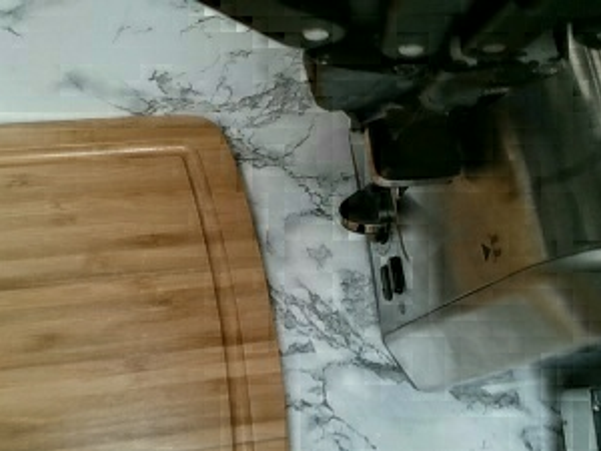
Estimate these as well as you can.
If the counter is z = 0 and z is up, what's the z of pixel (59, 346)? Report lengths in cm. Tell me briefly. Relative to the counter, the height of pixel (59, 346) is 1.8 cm.
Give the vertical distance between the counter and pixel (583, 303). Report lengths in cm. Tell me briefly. Relative to the counter, the height of pixel (583, 303) is 15.7 cm.
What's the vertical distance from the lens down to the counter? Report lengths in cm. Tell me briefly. The lens's height over the counter is 31.4 cm.
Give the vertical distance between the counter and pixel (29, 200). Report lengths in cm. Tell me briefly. Pixel (29, 200) is 1.8 cm above the counter.
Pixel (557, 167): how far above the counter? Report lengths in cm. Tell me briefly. Relative to the counter, the height of pixel (557, 167) is 16.3 cm.
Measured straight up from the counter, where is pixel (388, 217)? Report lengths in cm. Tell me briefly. Relative to the counter, the height of pixel (388, 217) is 6.6 cm.
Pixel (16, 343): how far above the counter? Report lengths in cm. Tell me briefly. Relative to the counter, the height of pixel (16, 343) is 1.9 cm.
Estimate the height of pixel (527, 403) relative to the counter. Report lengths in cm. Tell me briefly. Pixel (527, 403) is 0.0 cm above the counter.
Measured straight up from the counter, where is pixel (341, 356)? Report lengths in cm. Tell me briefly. Pixel (341, 356) is 0.0 cm above the counter.
